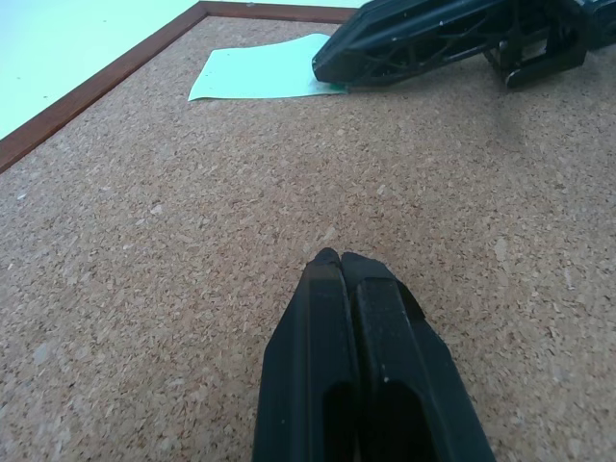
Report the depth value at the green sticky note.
Roughly 8 inches.
